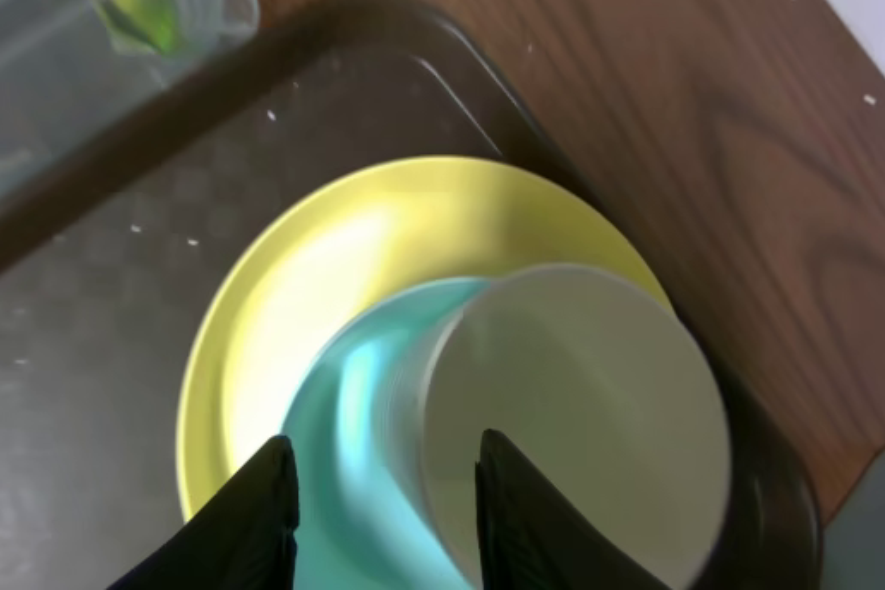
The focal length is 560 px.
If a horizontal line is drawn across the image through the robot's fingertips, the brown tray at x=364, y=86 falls above it.
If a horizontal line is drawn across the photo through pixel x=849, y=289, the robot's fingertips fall below it.
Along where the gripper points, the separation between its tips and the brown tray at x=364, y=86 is 0.155 m.
